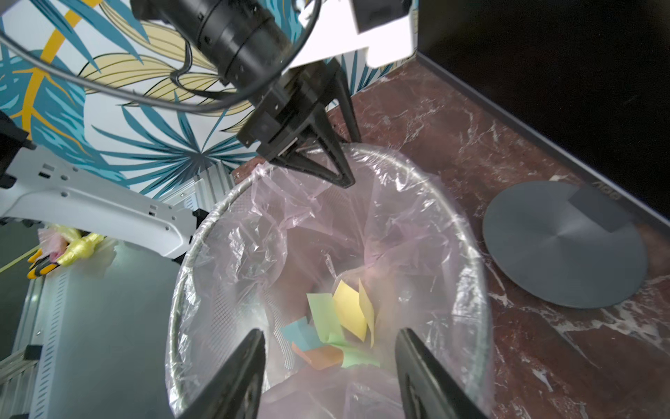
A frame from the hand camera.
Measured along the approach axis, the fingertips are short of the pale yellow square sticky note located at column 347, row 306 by 17.4 cm.
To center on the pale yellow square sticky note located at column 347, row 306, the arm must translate right.
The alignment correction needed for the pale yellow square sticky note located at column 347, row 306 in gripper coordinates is 2.3 cm right and 17.6 cm down.
